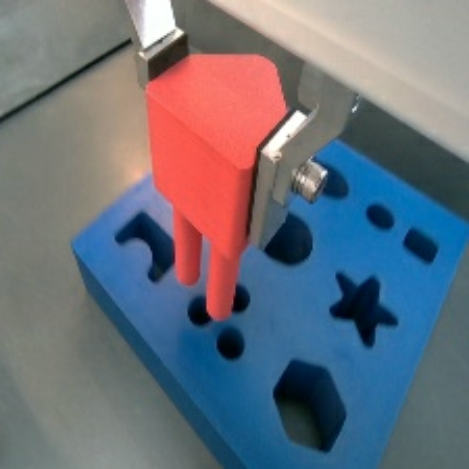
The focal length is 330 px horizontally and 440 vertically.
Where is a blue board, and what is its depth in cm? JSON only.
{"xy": [301, 392], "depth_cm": 23.4}
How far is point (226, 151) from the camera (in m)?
0.112
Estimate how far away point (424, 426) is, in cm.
23.5
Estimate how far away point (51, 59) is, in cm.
43.0
